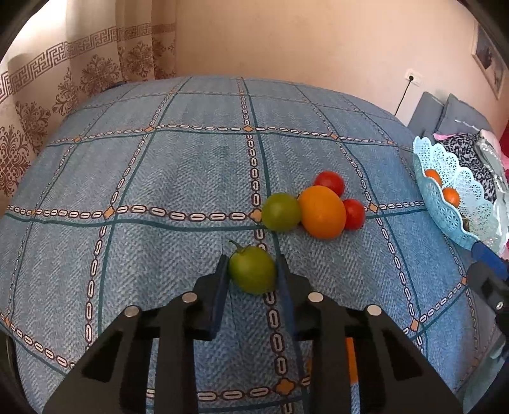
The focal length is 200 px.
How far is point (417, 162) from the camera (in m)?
0.175
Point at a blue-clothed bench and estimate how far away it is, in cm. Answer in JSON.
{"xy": [158, 175], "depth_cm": 16.2}
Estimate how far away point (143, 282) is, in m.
0.107
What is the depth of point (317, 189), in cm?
14.3
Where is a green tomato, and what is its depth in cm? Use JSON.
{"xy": [252, 270], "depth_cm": 10.6}
